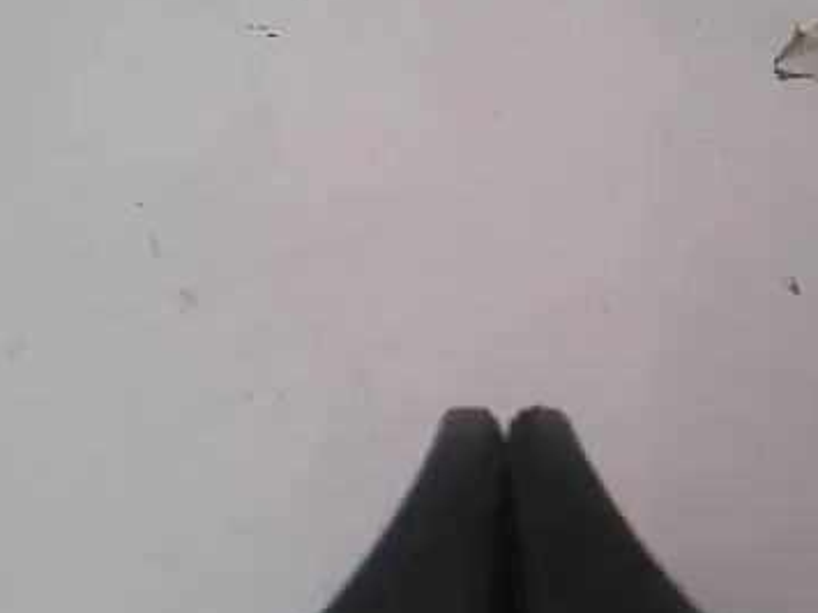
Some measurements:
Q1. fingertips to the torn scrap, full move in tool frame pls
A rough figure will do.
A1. right by 0.08 m, up by 0.00 m, forward by 0.19 m

